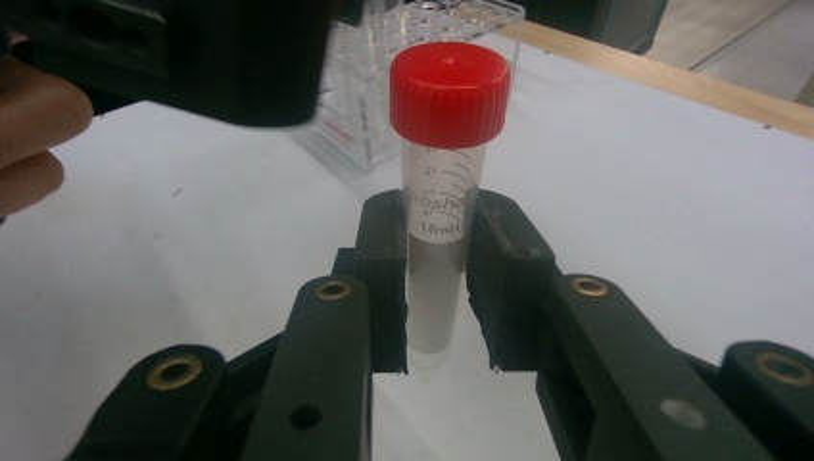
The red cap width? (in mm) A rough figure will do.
17 mm or so.
